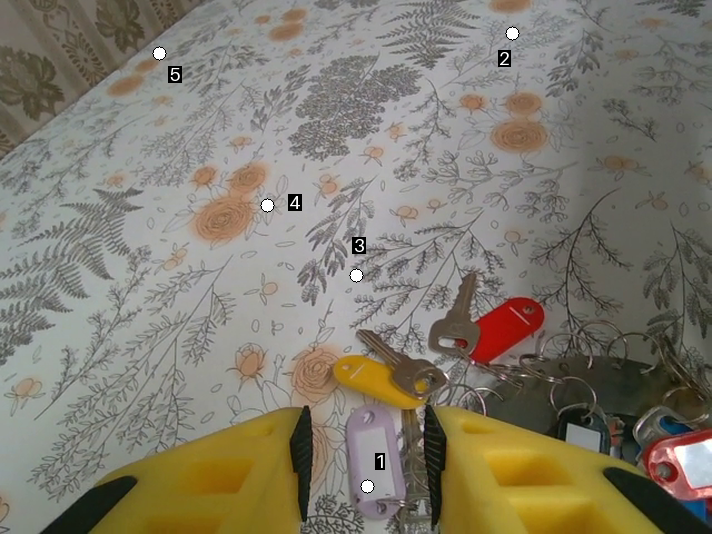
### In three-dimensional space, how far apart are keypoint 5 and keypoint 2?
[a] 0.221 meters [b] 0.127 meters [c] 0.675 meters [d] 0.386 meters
[d] 0.386 meters

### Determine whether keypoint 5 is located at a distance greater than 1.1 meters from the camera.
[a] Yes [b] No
[b] No

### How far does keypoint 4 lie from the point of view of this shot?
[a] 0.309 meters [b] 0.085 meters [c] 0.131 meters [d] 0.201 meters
[a] 0.309 meters

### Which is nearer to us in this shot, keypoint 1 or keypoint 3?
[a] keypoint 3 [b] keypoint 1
[b] keypoint 1

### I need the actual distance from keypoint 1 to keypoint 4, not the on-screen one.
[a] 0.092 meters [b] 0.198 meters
[b] 0.198 meters

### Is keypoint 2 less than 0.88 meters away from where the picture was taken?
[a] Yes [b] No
[a] Yes

